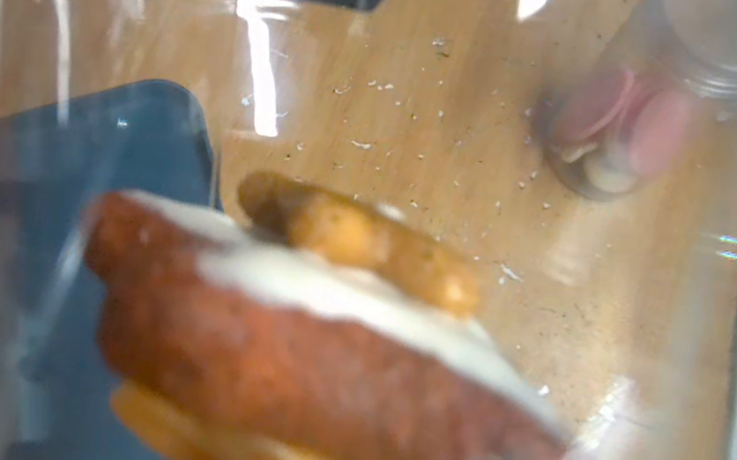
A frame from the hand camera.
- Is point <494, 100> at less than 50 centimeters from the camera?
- Yes
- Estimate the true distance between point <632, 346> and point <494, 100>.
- About 14.1 centimeters
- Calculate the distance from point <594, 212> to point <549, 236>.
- About 3.0 centimeters
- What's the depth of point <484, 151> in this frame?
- About 36.1 centimeters
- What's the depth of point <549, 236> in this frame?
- About 36.4 centimeters
